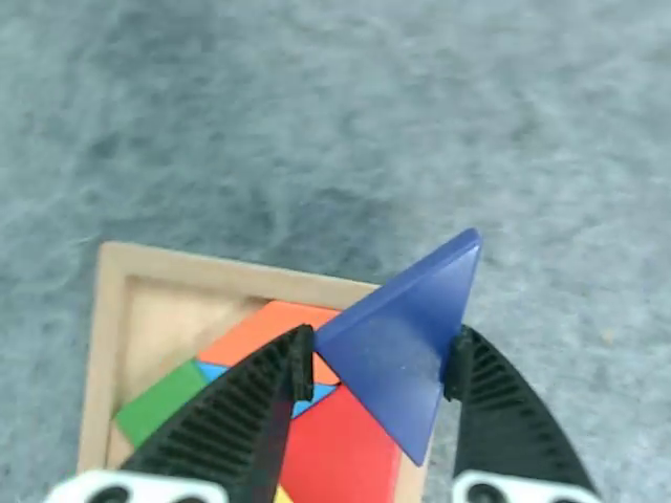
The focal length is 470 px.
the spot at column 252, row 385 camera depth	9.9cm.
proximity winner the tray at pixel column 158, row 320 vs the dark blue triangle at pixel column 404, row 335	The dark blue triangle.
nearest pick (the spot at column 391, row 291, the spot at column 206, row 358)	The spot at column 391, row 291.
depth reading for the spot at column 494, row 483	7.5cm.
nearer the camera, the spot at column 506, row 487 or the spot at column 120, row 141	The spot at column 506, row 487.
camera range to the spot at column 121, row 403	16.9cm.
